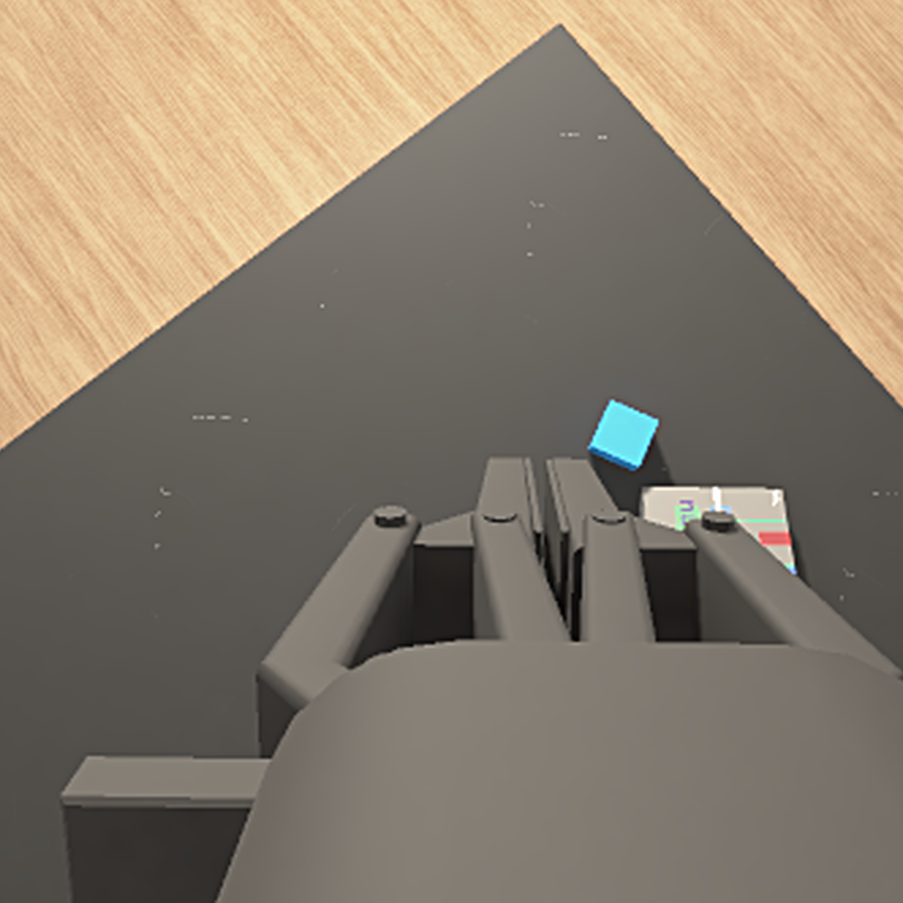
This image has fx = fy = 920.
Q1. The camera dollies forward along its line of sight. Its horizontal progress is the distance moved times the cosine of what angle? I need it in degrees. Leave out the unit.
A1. 84

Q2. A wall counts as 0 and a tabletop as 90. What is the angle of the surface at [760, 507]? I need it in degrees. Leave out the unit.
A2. 65

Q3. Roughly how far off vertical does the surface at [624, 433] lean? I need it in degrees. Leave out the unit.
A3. 90

